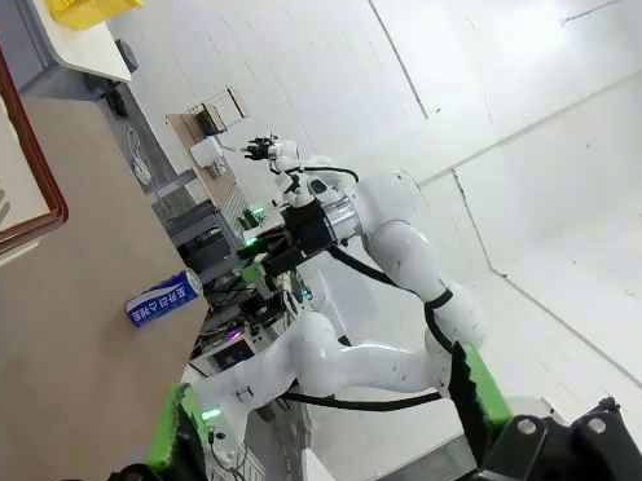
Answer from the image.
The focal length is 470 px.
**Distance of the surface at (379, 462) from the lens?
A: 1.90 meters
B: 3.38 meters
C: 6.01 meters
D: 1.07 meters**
B

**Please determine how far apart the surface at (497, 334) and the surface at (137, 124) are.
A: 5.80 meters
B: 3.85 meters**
B

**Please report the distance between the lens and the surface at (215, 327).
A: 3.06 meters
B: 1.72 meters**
A

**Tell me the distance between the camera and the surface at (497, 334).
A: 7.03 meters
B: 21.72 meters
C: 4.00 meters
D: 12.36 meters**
C

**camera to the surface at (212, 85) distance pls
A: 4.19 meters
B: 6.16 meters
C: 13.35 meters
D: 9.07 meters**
A

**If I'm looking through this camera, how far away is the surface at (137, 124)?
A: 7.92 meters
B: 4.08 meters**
B

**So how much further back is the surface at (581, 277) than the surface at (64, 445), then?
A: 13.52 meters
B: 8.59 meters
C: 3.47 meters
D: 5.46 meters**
C

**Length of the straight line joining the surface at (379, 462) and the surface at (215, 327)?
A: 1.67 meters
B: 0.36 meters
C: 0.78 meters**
A

